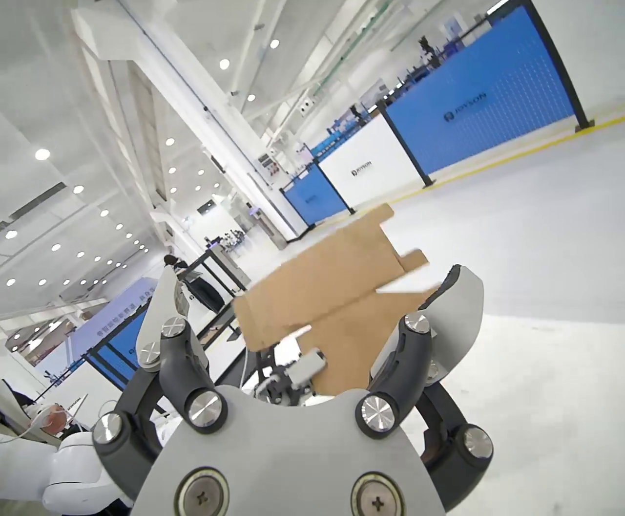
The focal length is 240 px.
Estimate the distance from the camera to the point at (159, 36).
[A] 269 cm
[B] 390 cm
A
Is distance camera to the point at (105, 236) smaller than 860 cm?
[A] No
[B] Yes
B
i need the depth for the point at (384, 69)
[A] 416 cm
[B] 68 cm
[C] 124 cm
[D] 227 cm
A
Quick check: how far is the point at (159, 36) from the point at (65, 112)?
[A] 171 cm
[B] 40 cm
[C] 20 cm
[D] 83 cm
A
